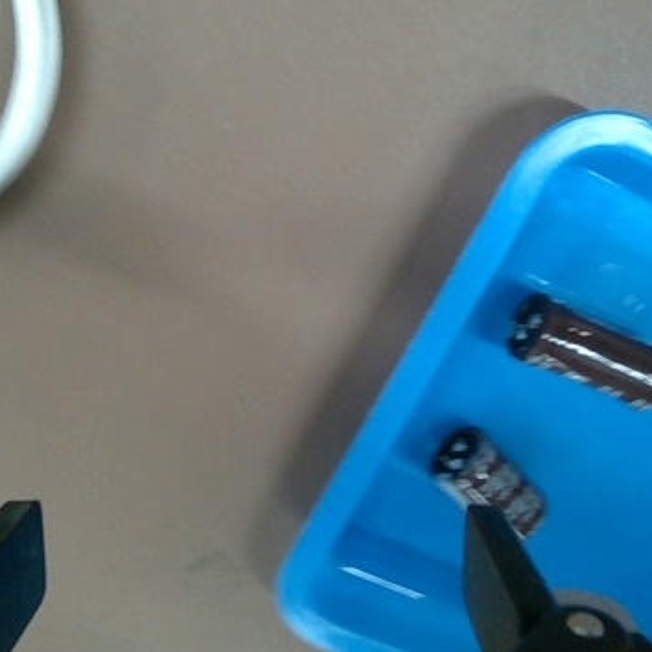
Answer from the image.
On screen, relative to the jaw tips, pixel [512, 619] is lower.
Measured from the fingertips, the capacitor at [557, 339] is 164 mm away.
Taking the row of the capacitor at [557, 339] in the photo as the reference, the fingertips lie below it.
